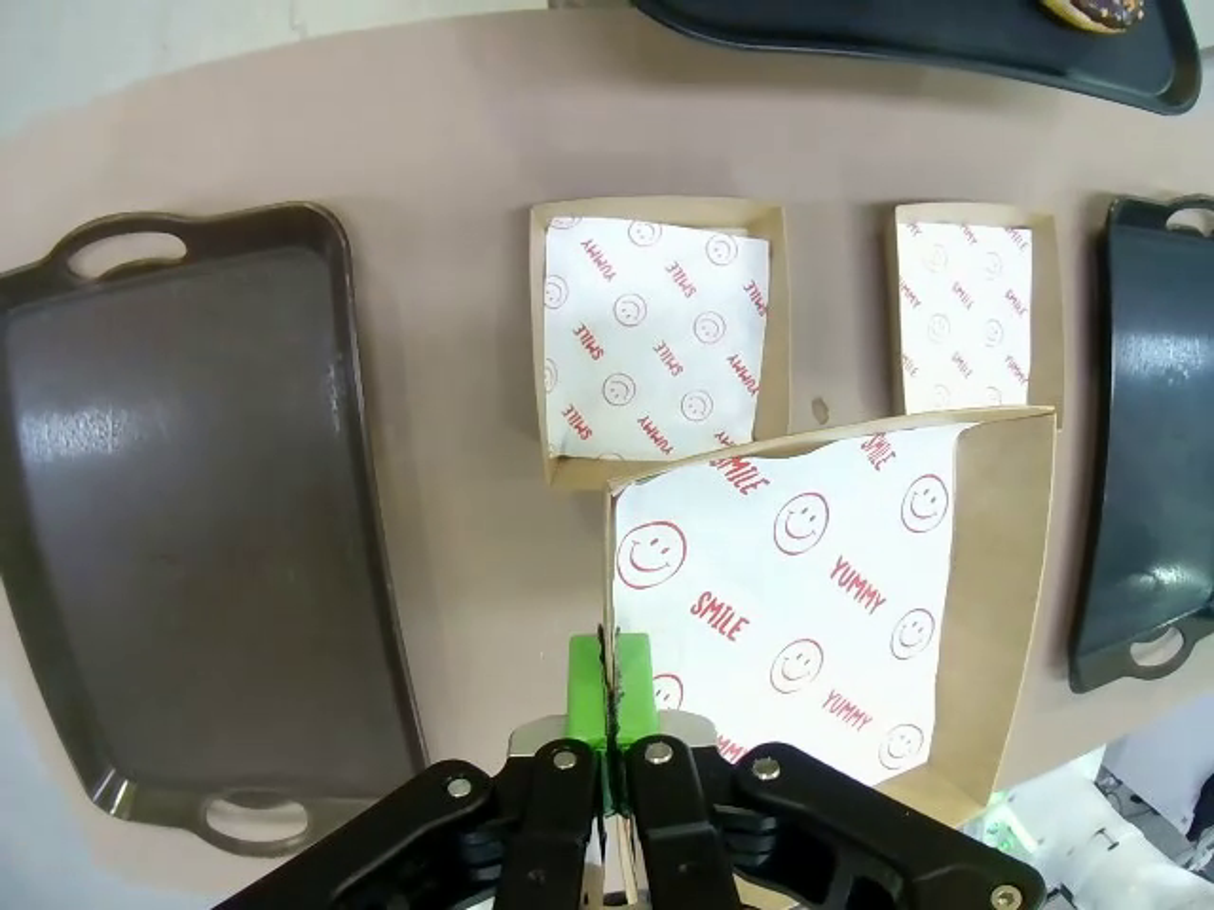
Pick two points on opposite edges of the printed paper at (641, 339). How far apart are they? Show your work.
True size ≈ 12.0 cm
Opposite edges: (545, 336), (761, 344)
Size in the image = sqrt((761 - 545)^2 + (344 - 336)^2) = 216 px
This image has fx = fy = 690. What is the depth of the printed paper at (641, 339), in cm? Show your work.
Depth = focal length * true size / size in the image = 690 * 12.0 / 216 = 38.3 cm
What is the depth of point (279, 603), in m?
0.373
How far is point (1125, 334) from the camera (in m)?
0.398
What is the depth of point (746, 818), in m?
0.095
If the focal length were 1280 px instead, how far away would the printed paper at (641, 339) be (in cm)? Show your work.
Depth = focal length * true size / size in the image = 1280 * 12.0 / 216 = 71.1 cm
